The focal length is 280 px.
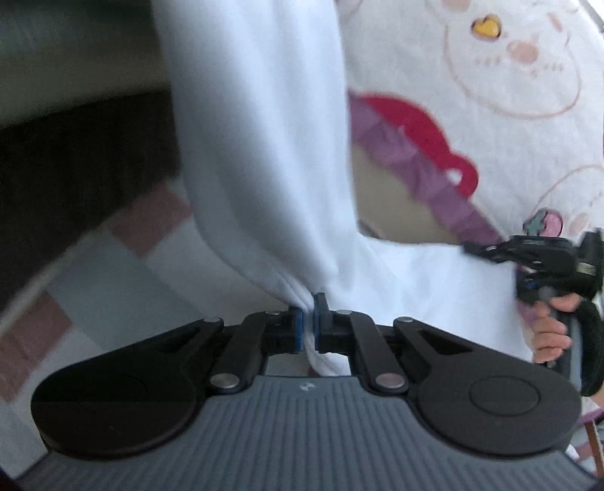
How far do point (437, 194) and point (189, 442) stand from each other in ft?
1.22

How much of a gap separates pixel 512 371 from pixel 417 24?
0.36m

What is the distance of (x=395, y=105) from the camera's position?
0.31 m

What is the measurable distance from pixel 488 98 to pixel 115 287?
0.42 meters

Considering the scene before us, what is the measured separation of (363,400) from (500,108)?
37.0 centimetres

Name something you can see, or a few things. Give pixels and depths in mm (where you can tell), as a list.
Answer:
- white sweatshirt (256,132)
- bed cover (113,264): 158 mm

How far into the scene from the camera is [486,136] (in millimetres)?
286

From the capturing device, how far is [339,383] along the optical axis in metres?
0.06

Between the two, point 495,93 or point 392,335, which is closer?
point 392,335

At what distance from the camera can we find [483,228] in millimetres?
342

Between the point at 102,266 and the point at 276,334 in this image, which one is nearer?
the point at 276,334

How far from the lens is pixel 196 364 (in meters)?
0.07

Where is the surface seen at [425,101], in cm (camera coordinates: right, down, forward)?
(14.5, -16.8, 29.2)

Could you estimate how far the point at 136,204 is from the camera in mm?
198

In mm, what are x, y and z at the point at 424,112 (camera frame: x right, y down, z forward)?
(144, -155, 299)

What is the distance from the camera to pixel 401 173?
1.127 feet

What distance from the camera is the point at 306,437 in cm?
4.5

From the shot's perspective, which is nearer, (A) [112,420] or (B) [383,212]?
(A) [112,420]
